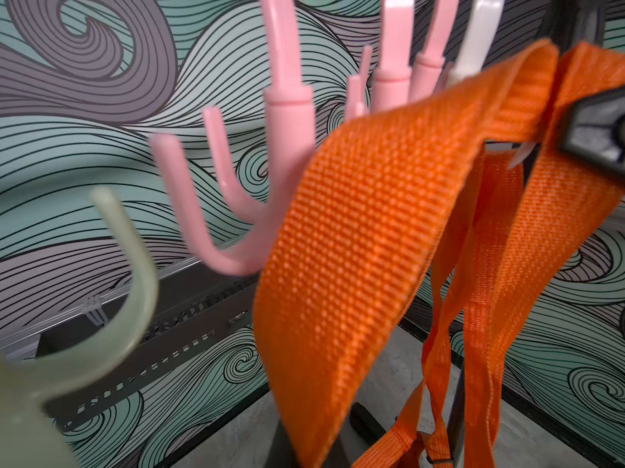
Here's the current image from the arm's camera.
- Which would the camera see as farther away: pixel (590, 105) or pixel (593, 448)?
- Pixel (593, 448)
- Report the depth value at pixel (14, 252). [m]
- 0.336 metres
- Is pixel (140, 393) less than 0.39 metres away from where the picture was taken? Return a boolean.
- False
